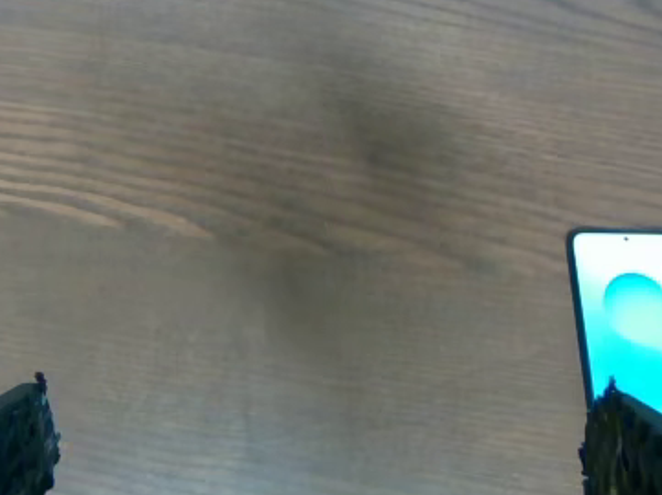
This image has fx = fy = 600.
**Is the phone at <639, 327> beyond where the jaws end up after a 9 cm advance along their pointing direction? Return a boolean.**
true

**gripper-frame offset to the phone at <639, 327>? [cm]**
19.2 cm right, 15.1 cm down and 22.8 cm forward

